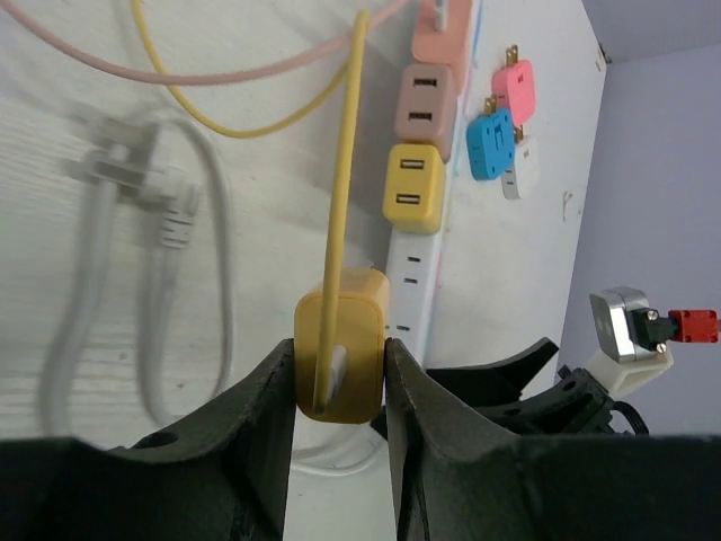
Is the yellow plug at (361, 338) less than 6.7 cm away from where the picture was taken?
A: No
B: Yes
Answer:
A
Is the power strip at (416, 283) less than 10 cm away from where the picture was taken?
A: No
B: Yes
Answer:
A
Is the point at (528, 345) less than 20 cm away from where the picture was taken?
A: Yes
B: No
Answer:
B
Is the point at (550, 346) less than 73 cm away from where the picture was taken?
A: Yes
B: No
Answer:
A
Is the point at (635, 97) less than 100 cm away from where the picture was taken?
A: Yes
B: No
Answer:
A
Is the point at (53, 275) less than 10 cm away from where the picture was taken?
A: No
B: Yes
Answer:
A
How far is the point at (399, 72) away from the power strip at (416, 283)?
A: 1.8 cm
B: 3.7 cm
C: 15.8 cm
D: 7.7 cm
Answer:
C
